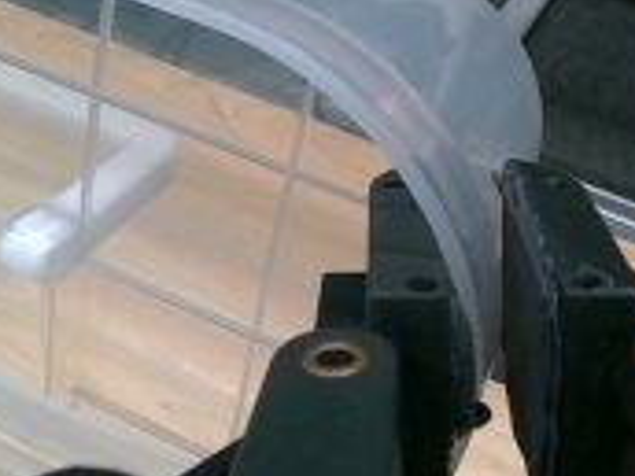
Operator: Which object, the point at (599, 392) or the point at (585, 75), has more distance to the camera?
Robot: the point at (585, 75)
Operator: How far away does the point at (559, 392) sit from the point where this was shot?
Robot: 77 mm
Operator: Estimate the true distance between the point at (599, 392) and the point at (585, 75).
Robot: 1544 mm
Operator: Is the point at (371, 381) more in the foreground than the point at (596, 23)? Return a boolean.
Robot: true
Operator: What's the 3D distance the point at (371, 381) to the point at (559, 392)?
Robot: 21 mm
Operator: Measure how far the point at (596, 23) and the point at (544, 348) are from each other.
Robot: 1686 mm
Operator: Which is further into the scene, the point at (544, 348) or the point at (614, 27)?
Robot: the point at (614, 27)
